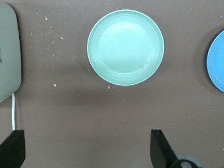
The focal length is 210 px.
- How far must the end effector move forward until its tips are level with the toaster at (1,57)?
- roughly 12.0 in
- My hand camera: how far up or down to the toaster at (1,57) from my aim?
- 1.1 in up
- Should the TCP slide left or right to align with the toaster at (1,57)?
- left
